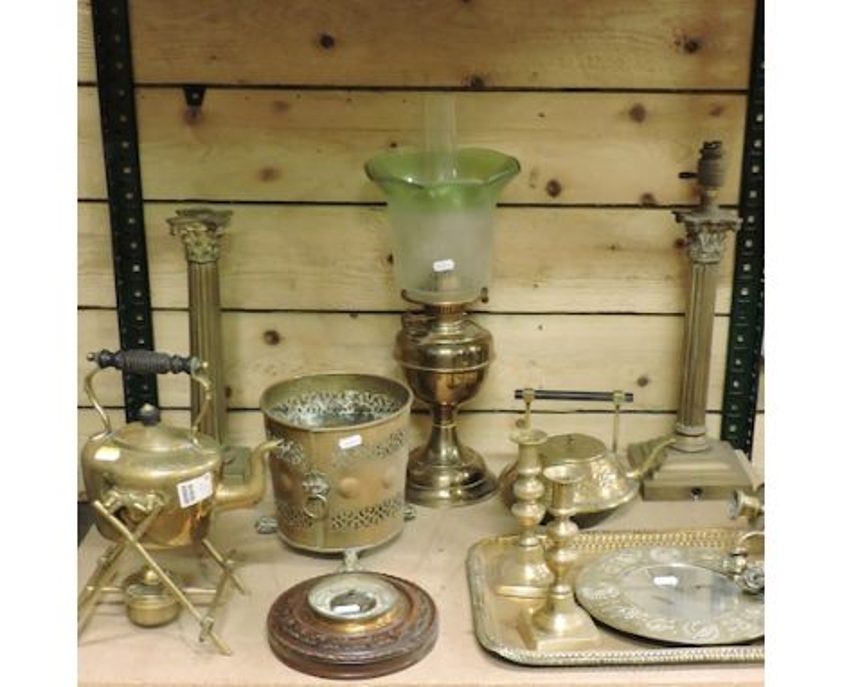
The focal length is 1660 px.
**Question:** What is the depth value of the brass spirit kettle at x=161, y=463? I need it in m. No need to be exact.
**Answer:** 1.94 m

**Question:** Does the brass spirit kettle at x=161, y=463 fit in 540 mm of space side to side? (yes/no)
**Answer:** yes

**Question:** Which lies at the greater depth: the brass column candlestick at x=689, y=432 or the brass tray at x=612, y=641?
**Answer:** the brass column candlestick

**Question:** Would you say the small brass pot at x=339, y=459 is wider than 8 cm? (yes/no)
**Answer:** yes

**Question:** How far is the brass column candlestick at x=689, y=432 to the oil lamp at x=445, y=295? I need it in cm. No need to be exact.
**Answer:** 40 cm

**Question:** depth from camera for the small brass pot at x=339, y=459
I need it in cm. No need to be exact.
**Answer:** 203 cm

